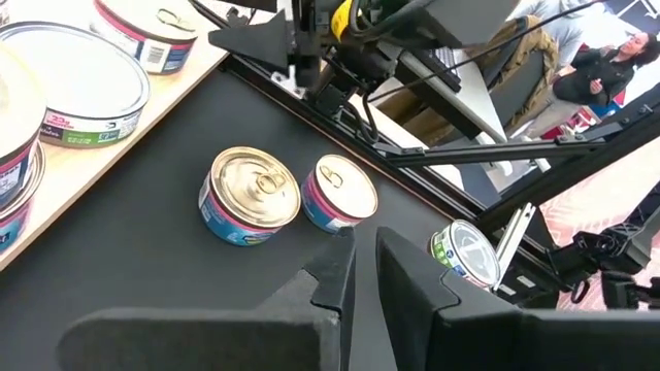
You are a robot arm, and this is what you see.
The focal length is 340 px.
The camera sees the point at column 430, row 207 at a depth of 56.0 cm.
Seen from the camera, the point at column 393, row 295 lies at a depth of 8.5 cm.
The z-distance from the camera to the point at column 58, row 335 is 19.4 cm.
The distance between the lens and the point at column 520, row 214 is 54.5 cm.
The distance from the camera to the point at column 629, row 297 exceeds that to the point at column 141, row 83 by 33.2 cm.
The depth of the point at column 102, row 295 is 21.7 cm.
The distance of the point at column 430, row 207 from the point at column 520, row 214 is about 14.5 cm.
